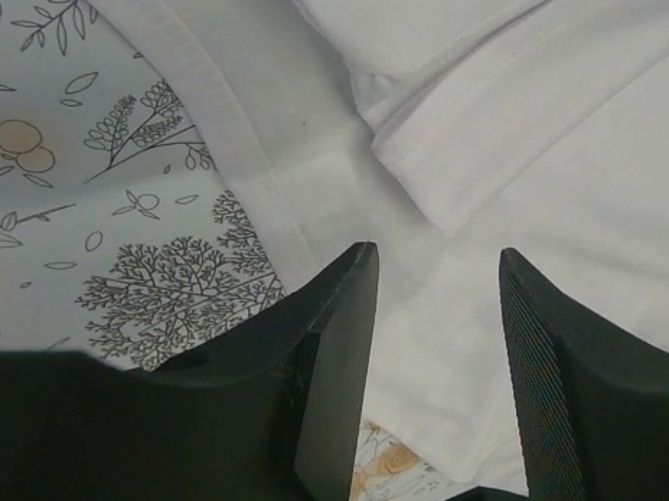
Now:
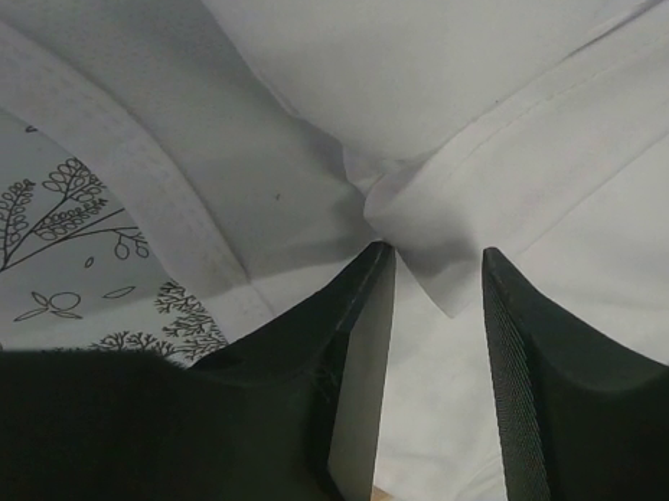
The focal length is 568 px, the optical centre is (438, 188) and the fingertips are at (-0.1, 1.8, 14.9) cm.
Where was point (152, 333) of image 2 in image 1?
[209, 241]
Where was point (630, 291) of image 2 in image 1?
[618, 246]
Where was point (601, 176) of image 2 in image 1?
[566, 119]
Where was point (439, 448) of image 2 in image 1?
[454, 404]
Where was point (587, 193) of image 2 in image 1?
[556, 135]
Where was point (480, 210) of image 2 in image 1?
[467, 150]
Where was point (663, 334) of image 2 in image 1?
out of view
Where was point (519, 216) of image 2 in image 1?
[500, 157]
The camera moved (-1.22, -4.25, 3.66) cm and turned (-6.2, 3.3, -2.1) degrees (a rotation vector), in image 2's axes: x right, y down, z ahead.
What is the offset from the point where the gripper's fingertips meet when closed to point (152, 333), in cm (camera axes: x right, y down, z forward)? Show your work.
Match in image 1: (209, 241)
Lens distortion: small
With the camera's turn undone = (209, 241) rotated by (6.2, -3.3, 2.1) degrees = (170, 171)
Disparity in y = 171 − 333 = -162 px
Pixels from centre = 171 − 188 = -17 px
Depth = (focal length × move down − pixels from centre × move ahead) ÷ disparity = (568 × (-4.25) − (-17) × 3.66) ÷ (-162) = (-2414 − (-62.22)) ÷ (-162) = -2351.78 ÷ (-162) = 14.5 cm
Right of the camera = (x − centre x) × depth ÷ focal length = (152 − 438) × 14.5 ÷ 568 = -7.3 cm
Down from the camera = (y − centre y) × depth ÷ focal length = (333 − 188) × 14.5 ÷ 568 = 3.7 cm
Offset = (right, down, depth) − fingertips = (-7.3, 3.7, 14.5) − (-0.1, 1.8, 14.9) = (-7.2, 1.9, -0.4) cm
Between the fingers? no
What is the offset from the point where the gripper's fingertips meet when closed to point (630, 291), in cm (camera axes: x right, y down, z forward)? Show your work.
Match in image 1: (618, 246)
Lens distortion: small
With the camera's turn undone = (618, 246) rotated by (6.2, -3.3, 2.1) degrees = (581, 190)
Disparity in y = 190 − 291 = -101 px
Pixels from centre = 190 − 188 = 2 px
Depth = (focal length × move down − pixels from centre × move ahead) ÷ disparity = (568 × (-4.25) − 2 × 3.66) ÷ (-101) = (-2414 − 7.32) ÷ (-101) = -2421.32 ÷ (-101) = 24.0 cm
Right of the camera = (x − centre x) × depth ÷ focal length = (630 − 438) × 24.0 ÷ 568 = 8.1 cm
Down from the camera = (y − centre y) × depth ÷ focal length = (291 − 188) × 24.0 ÷ 568 = 4.4 cm
Offset = (right, down, depth) − fingertips = (8.1, 4.4, 24.0) − (-0.1, 1.8, 14.9) = (8.2, 2.6, 9.1) cm
Between the fingers? no
